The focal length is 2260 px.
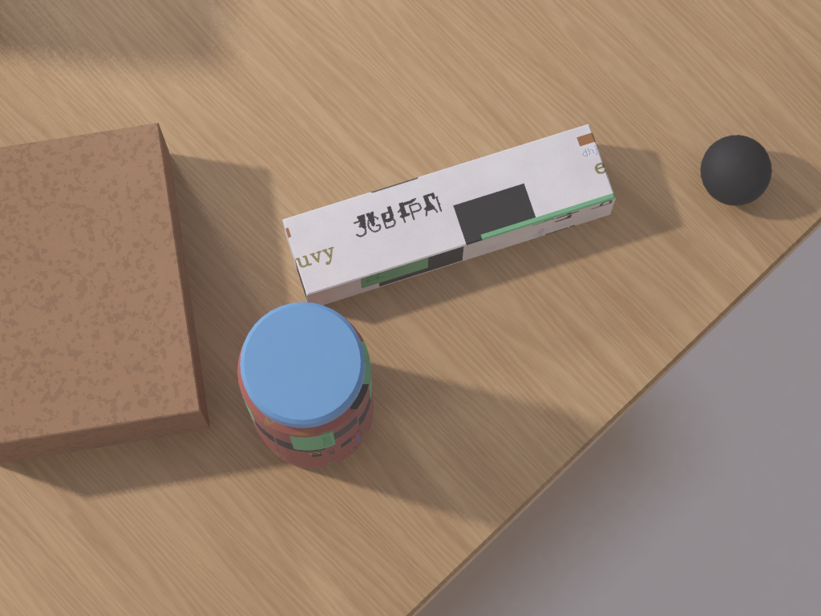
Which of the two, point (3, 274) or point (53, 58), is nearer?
point (3, 274)

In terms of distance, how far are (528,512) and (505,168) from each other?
0.746 m

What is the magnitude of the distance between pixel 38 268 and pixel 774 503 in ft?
3.017

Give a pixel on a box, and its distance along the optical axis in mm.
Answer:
[449, 216], 1249 mm

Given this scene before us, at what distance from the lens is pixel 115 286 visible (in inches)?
47.89

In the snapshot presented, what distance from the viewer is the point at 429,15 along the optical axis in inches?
51.71

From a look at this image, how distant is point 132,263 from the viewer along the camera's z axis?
1.219m

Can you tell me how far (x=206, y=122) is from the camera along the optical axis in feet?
4.263

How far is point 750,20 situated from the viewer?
51.69 inches

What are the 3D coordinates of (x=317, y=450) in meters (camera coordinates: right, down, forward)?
(-0.049, 0.075, 1.191)

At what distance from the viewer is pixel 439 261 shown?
1.263 meters

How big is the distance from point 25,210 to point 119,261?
0.059 metres

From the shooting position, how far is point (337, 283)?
1241mm

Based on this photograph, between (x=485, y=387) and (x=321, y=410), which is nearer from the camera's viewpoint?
(x=321, y=410)

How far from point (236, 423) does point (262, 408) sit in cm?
14.1

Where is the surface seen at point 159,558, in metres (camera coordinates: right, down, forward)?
(-0.138, 0.138, 1.246)

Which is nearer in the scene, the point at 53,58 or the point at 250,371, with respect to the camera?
the point at 250,371

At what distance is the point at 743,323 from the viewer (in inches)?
78.37
